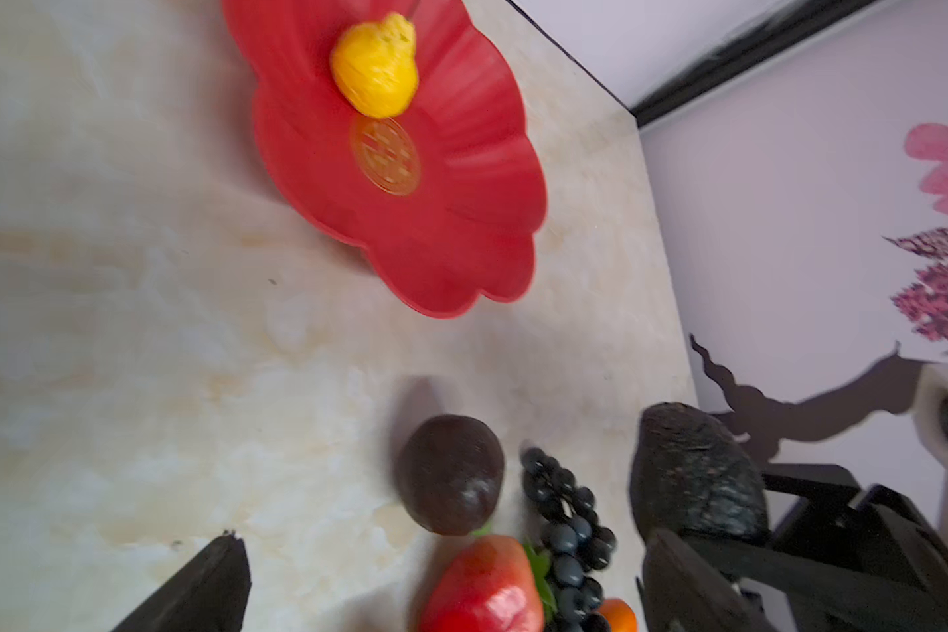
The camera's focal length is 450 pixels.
pointing line of jaws within 3 centimetres of the red flower-shaped fruit bowl @ column 421, row 186
Yes.
How far to go forward till I'm level with the dark wrinkled fruit @ column 448, row 474 in cm?
Approximately 11 centimetres.
From the fingertips, how far forward (along the gripper axis) is the red flower-shaped fruit bowl @ column 421, row 186 in cm?
Approximately 28 centimetres.
